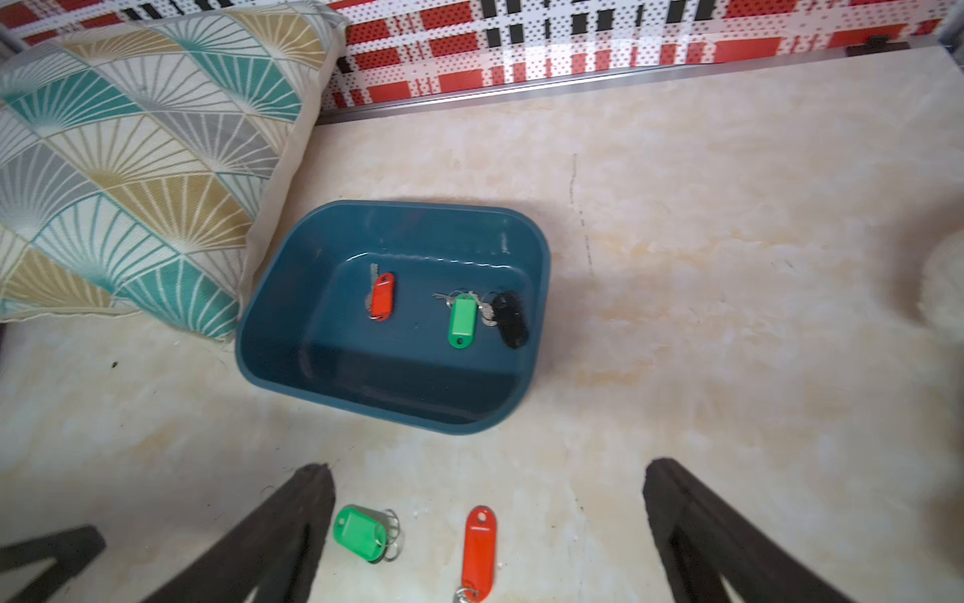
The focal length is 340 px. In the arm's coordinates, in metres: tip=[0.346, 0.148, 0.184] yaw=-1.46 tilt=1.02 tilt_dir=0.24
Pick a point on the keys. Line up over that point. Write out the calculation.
Keys: pixel (461, 321)
Where the gripper would land: (535, 504)
Offset right in the image ≈ -0.056 m
Offset up in the image ≈ 0.133 m
Image right, in the arm's axes = (cos(yaw), sin(yaw)) = (cos(-1.46), sin(-1.46)) = (0.111, -0.994)
Image up, in the arm's axes = (-sin(yaw), cos(yaw)) = (0.994, 0.111)
Move = offset right * image right + offset up * image up = -0.056 * (0.111, -0.994) + 0.133 * (0.994, 0.111) = (0.126, 0.070) m
Target = tip + move = (0.346, 0.148) + (0.126, 0.070) = (0.472, 0.218) m
Length of the move = sqrt(0.126^2 + 0.070^2) = 0.144 m
Already lined up (within 0.02 m)? 0.144 >= 0.02, so no
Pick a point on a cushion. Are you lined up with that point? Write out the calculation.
Cushion: pixel (130, 156)
Where the gripper would land: (535, 504)
Offset right in the image ≈ -0.308 m
Offset up in the image ≈ 0.229 m
Image right, in the arm's axes = (cos(yaw), sin(yaw)) = (cos(-1.46), sin(-1.46)) = (0.111, -0.994)
Image up, in the arm's axes = (-sin(yaw), cos(yaw)) = (0.994, 0.111)
Move = offset right * image right + offset up * image up = -0.308 * (0.111, -0.994) + 0.229 * (0.994, 0.111) = (0.193, 0.332) m
Target = tip + move = (0.346, 0.148) + (0.193, 0.332) = (0.539, 0.480) m
Length of the move = sqrt(0.193^2 + 0.332^2) = 0.384 m
Lined up (within 0.02 m)? 0.384 >= 0.02, so no
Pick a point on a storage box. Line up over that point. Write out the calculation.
Storage box: pixel (291, 314)
Where the gripper would land: (535, 504)
Offset right in the image ≈ -0.216 m
Offset up in the image ≈ 0.144 m
Image right, in the arm's axes = (cos(yaw), sin(yaw)) = (cos(-1.46), sin(-1.46)) = (0.111, -0.994)
Image up, in the arm's axes = (-sin(yaw), cos(yaw)) = (0.994, 0.111)
Move = offset right * image right + offset up * image up = -0.216 * (0.111, -0.994) + 0.144 * (0.994, 0.111) = (0.119, 0.231) m
Target = tip + move = (0.346, 0.148) + (0.119, 0.231) = (0.465, 0.379) m
Length of the move = sqrt(0.119^2 + 0.231^2) = 0.260 m
Already lined up (within 0.02 m)? 0.260 >= 0.02, so no
